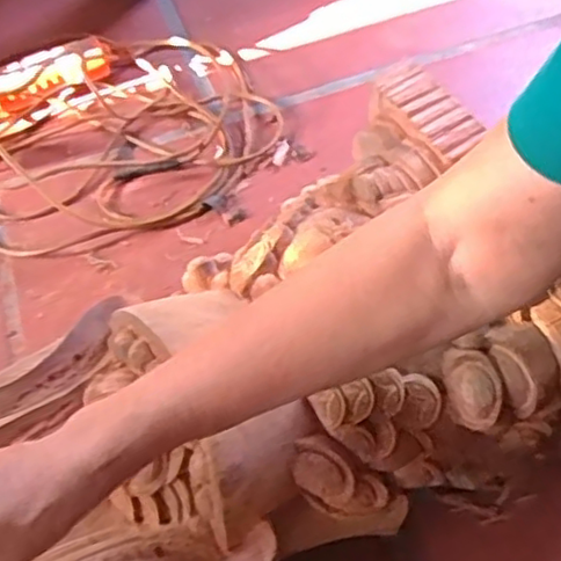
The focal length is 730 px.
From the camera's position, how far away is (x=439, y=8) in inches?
39.06

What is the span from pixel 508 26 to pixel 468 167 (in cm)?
70.3

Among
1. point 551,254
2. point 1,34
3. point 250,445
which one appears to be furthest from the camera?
point 1,34

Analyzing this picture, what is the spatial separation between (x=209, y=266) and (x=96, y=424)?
0.683 ft

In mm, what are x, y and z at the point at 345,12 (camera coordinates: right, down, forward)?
(90, -368, 1013)

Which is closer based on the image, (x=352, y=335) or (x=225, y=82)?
(x=352, y=335)

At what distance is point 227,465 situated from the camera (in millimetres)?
441

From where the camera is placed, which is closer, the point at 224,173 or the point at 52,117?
the point at 224,173

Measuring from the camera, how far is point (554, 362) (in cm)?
45.4

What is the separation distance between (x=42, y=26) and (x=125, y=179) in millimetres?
382

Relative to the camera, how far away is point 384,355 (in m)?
0.379

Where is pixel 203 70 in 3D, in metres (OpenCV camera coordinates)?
(-0.101, -0.275, 0.967)

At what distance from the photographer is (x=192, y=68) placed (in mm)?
968

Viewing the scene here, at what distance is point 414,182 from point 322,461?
21.1cm

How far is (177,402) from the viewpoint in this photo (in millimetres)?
362

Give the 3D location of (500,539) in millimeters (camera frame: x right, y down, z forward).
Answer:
(175, 207, 573)

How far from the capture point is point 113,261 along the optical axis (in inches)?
30.75

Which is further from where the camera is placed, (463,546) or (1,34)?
(1,34)

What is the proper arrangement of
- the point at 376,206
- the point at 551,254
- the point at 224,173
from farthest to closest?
the point at 224,173, the point at 376,206, the point at 551,254

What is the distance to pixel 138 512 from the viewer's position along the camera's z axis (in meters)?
0.472

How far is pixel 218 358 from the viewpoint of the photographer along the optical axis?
372 millimetres

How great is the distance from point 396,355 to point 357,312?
0.038m

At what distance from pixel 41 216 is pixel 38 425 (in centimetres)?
37.6
